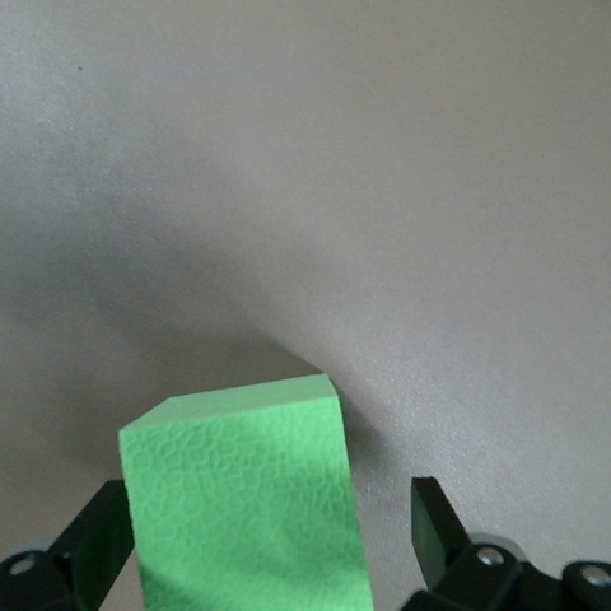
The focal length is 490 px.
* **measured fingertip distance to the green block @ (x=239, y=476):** 0.041 m
